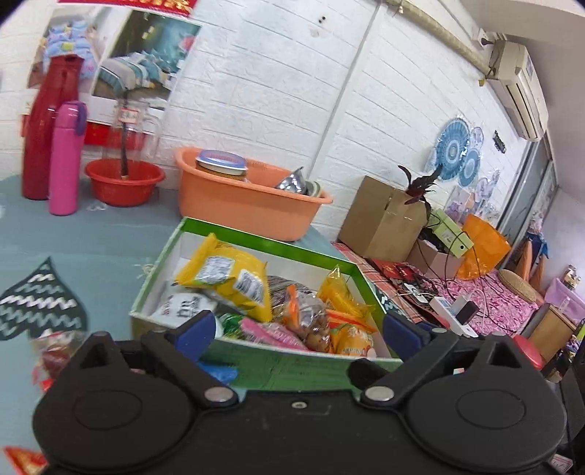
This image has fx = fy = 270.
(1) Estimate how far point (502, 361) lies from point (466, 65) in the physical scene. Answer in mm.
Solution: 1298mm.
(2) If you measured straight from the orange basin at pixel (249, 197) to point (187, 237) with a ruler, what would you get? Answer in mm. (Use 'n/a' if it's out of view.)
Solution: 137mm.
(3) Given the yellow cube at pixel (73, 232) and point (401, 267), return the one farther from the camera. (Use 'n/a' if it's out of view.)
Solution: n/a
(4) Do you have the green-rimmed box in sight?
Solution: Yes.
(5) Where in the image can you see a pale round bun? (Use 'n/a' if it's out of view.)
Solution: n/a
